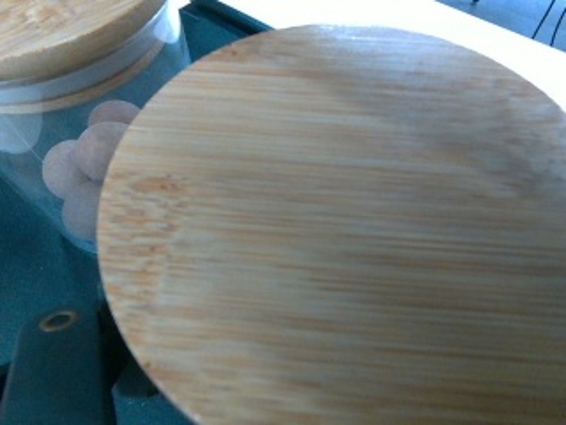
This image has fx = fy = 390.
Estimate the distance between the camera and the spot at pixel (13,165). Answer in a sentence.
Judging by eye, the spot at pixel (13,165) is 3.9 inches from the camera.
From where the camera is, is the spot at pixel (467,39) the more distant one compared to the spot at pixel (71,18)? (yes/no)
Yes.
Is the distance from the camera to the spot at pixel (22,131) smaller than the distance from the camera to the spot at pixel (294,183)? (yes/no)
No.
